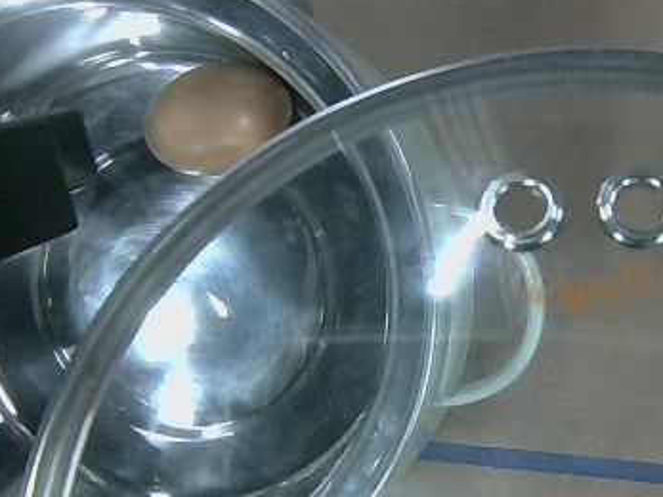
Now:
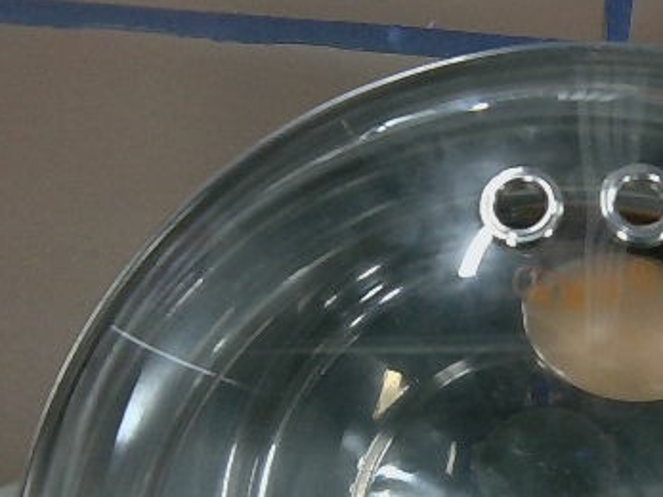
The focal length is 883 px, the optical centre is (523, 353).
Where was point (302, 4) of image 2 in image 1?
out of view
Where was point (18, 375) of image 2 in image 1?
out of view
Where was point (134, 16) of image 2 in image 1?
out of view
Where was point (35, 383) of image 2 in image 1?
out of view
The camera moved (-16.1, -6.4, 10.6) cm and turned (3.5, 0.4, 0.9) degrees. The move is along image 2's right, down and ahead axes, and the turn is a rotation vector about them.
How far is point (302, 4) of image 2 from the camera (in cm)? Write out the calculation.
Same point in image 1: out of view, so can't triangulate
Depth by eye ≈ 31.2 cm
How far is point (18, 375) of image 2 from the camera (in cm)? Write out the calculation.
Same point in image 1: out of view, so can't triangulate
Depth by eye ≈ 32.3 cm
